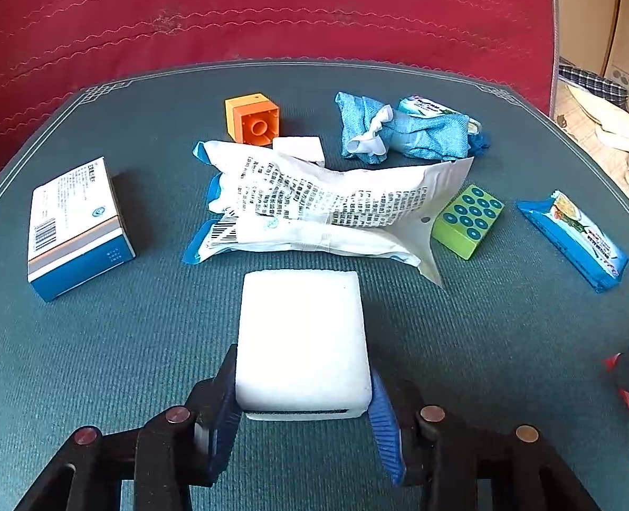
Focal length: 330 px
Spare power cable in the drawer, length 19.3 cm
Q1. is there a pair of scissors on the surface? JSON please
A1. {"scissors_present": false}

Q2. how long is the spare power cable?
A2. The spare power cable is 19.3 cm long.

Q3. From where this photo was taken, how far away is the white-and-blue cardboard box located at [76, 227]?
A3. 150mm

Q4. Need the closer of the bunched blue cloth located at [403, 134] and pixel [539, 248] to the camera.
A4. pixel [539, 248]

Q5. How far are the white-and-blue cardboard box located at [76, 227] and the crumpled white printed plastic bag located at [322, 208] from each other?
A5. 138mm

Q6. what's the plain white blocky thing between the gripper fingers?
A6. It's a smooth white block with rounded edges.

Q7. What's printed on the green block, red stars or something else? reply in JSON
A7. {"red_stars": false, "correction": "the green block has dark blue round dots"}

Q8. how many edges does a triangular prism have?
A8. A triangular prism has nine edges.

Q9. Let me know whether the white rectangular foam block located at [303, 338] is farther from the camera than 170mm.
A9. no

